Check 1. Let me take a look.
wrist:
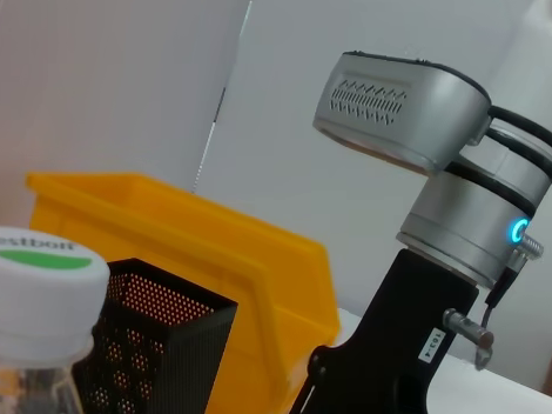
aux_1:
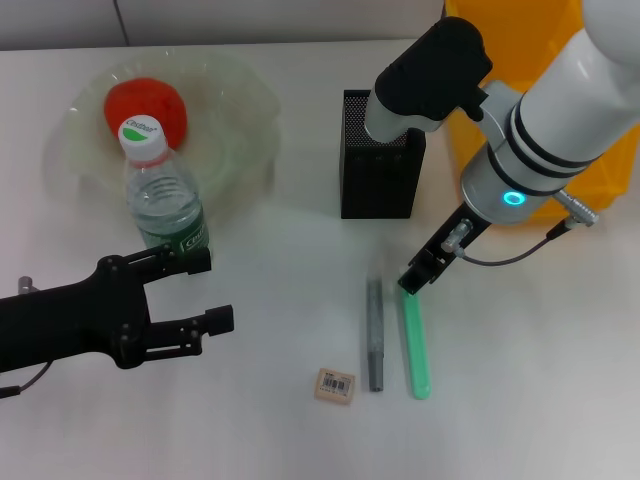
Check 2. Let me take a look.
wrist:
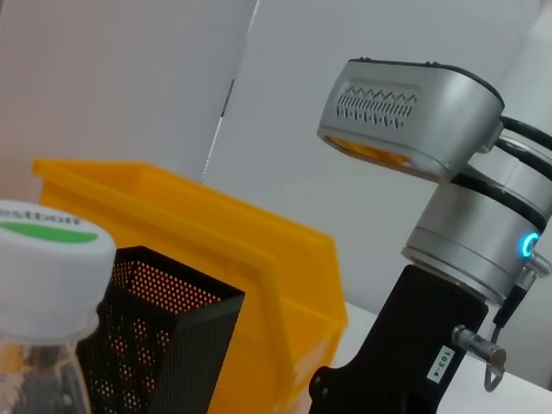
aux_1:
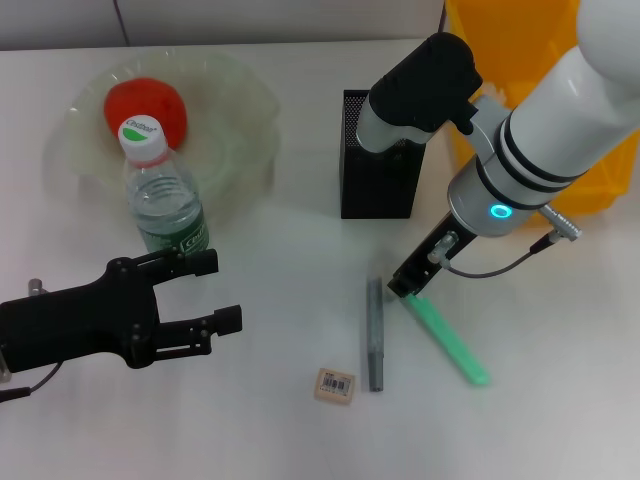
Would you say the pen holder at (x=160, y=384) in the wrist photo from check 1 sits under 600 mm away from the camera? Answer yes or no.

yes

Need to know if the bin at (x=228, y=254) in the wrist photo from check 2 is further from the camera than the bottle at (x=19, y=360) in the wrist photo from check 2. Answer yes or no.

yes

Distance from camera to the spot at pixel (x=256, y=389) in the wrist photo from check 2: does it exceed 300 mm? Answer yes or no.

yes

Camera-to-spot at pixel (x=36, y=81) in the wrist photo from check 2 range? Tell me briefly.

Its depth is about 587 mm.

